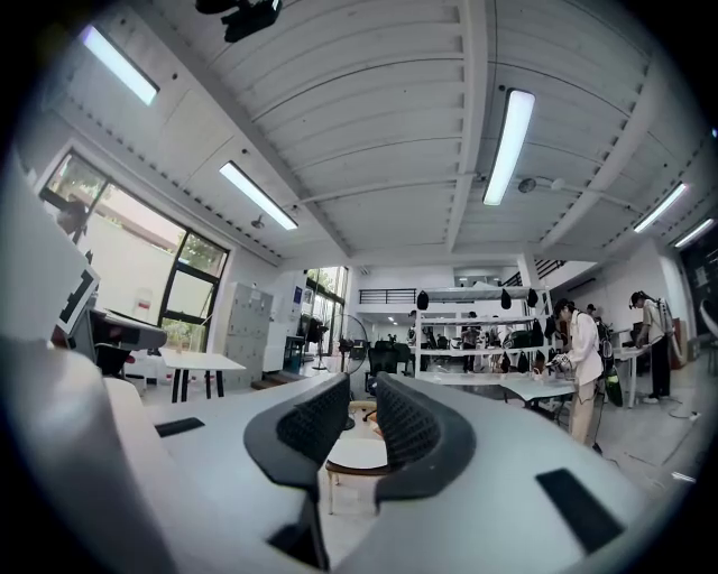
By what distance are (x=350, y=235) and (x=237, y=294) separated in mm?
2393

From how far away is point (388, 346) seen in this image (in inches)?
114.51

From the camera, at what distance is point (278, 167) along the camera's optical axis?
1624 mm

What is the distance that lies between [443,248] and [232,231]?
4.223m

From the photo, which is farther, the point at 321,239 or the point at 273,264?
the point at 273,264

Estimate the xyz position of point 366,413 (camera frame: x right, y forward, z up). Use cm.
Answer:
(4.4, 233.5, -202.2)

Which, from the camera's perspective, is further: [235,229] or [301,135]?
[235,229]

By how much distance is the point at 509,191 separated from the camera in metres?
1.683

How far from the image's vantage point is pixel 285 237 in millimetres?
3263

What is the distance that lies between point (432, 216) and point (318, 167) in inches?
70.87

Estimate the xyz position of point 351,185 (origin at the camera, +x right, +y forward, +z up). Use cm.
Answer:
(-15.5, 203.9, 131.7)

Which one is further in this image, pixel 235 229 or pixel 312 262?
pixel 312 262

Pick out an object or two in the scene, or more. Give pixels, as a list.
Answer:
- cushion (357,453)

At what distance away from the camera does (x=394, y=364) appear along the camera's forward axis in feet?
8.936

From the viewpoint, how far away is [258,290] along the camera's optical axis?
3.175m

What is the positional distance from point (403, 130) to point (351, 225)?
1.742 meters

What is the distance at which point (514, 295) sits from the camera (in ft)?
6.901

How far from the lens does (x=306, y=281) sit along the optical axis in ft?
18.096
